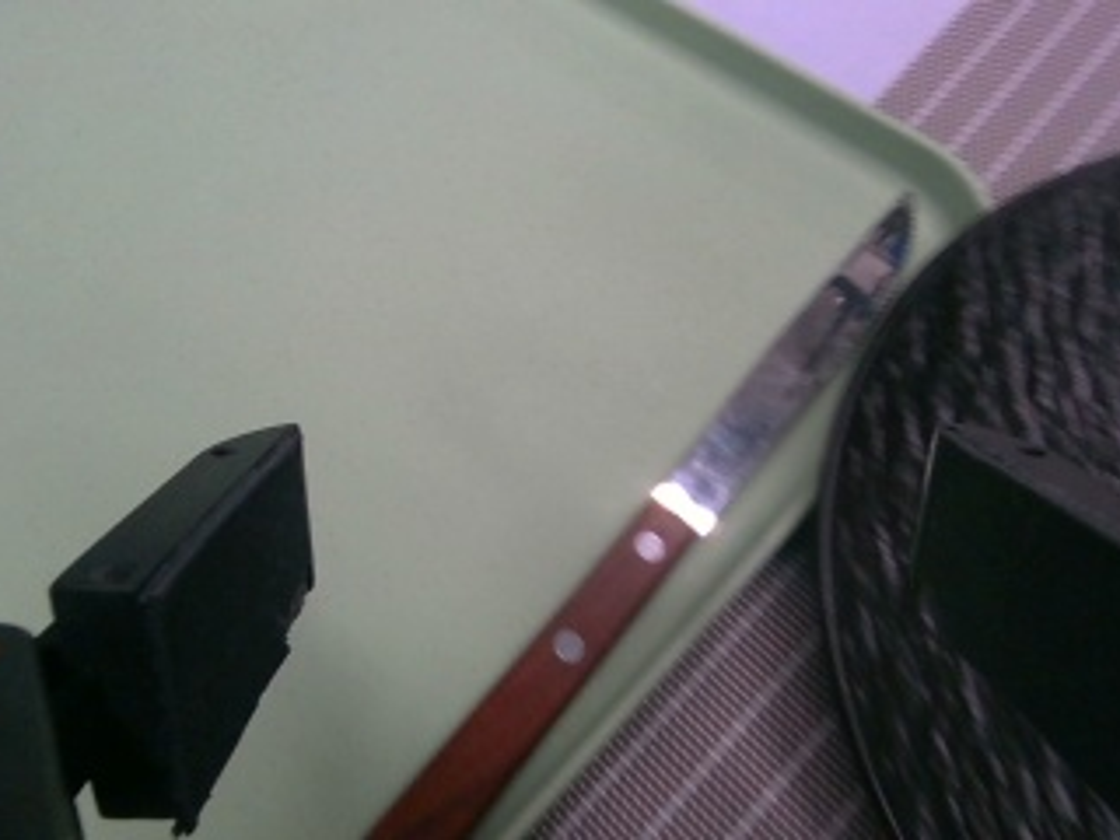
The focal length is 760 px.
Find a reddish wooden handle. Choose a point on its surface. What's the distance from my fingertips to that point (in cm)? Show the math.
Where the fingertips would meet: pixel (601, 463), depth ≈ 11.2 cm
Reddish wooden handle: pixel (453, 796), depth ≈ 15.9 cm
Ahead = object depth - fingertip depth = 15.9 - 11.2 = 4.7 cm
Right of the fingertips ≈ -2.7 cm
Down from the fingertips ≈ 7.3 cm
Distance = √(ahead² + right² + down²) = √(4.7² + (-2.7)² + 7.3²) = 9.1 cm
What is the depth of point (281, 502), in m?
0.090
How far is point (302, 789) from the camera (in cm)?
16.6
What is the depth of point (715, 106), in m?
0.218
